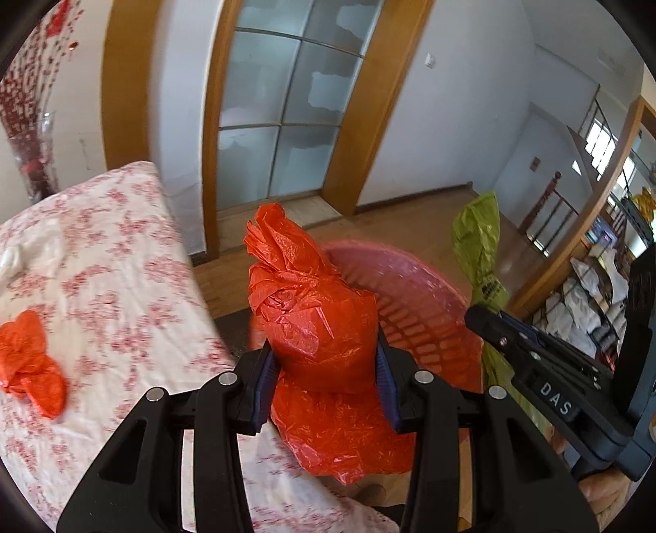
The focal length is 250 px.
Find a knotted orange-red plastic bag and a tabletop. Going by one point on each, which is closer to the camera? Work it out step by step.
Knotted orange-red plastic bag: at (315, 323), depth ≈ 9.5 cm
Tabletop: at (135, 287), depth ≈ 19.5 cm
Compare the depths: 9.5 < 19.5
Closer to the camera: knotted orange-red plastic bag
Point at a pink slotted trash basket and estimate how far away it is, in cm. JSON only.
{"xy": [414, 299], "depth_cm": 36.9}
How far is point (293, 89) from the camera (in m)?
1.103
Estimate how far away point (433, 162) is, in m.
2.076
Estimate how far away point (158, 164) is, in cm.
69.5
